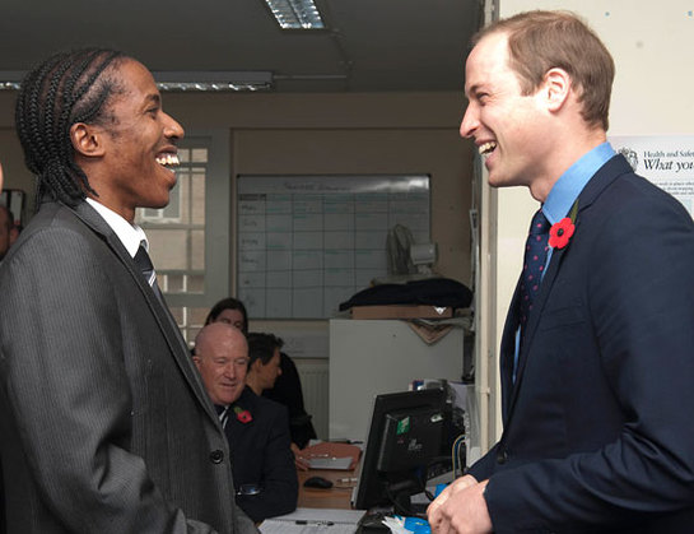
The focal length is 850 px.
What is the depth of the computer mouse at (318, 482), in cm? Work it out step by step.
Edge pixels: (304, 481), (333, 484)
True size ≈ 12.4 cm
Size in the image = √((333 - 304)² + (484 - 481)²) = 29 px
Depth = focal length × true size / size in the image = 850 × 12.4 / 29 = 363.4 cm
